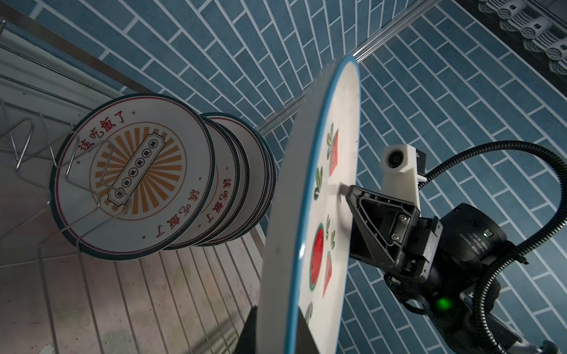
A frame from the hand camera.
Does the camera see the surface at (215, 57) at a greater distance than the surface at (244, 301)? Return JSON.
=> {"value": true}
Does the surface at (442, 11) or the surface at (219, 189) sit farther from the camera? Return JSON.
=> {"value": "surface at (442, 11)"}
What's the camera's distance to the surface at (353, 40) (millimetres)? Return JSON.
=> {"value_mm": 703}
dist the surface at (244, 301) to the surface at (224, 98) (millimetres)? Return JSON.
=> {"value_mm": 498}
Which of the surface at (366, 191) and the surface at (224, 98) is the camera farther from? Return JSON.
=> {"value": "surface at (224, 98)"}
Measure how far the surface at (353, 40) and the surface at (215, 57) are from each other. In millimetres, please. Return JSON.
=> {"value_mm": 441}
